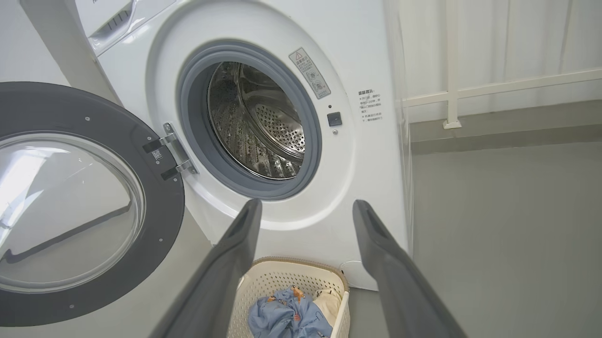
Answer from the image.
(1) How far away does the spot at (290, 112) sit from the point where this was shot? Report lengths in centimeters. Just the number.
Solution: 78.3
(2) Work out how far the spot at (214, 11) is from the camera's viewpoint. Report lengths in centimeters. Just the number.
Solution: 36.4
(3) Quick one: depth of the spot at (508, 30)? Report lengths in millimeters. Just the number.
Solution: 871
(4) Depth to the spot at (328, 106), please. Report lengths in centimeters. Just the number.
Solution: 38.3
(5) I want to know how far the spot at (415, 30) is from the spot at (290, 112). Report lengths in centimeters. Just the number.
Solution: 75.0
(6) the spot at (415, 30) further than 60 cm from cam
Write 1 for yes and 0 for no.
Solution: 1
